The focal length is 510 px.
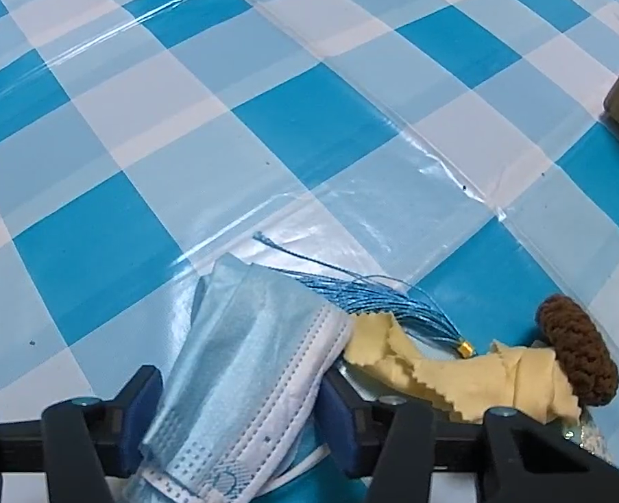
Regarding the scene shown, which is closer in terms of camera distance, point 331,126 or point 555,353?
point 555,353

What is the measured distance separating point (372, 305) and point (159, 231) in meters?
0.086

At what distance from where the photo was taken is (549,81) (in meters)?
0.261

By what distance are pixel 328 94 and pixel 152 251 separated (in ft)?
0.370

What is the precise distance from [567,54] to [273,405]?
28.1 cm

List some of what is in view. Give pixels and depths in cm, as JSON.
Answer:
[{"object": "crumpled blue face mask", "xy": [245, 359], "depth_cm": 13.5}, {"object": "blue-checked worktop", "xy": [177, 85], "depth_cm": 23.2}]

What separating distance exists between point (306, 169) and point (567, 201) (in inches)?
4.92

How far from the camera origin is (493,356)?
15.3 cm

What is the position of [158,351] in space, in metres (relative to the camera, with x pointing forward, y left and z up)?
(0.171, 0.052, -0.035)

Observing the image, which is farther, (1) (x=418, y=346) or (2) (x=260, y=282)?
(1) (x=418, y=346)

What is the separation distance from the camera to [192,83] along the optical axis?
233 mm

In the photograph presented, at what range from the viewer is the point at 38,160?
0.205 meters

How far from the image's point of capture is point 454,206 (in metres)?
0.211

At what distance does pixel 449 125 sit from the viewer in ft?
0.766

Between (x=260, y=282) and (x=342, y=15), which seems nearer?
(x=260, y=282)

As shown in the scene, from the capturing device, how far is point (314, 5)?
271mm

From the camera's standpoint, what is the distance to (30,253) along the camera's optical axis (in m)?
0.183

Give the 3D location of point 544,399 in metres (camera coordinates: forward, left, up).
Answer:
(0.143, -0.074, -0.045)
